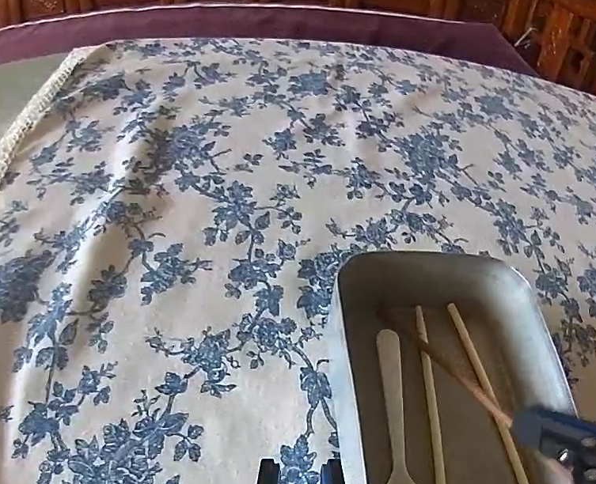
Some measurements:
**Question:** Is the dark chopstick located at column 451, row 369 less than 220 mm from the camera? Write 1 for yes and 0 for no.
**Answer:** 0

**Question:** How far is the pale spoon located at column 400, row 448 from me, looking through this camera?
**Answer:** roughly 9.5 in

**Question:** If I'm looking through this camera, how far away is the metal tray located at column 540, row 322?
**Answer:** roughly 10.1 in

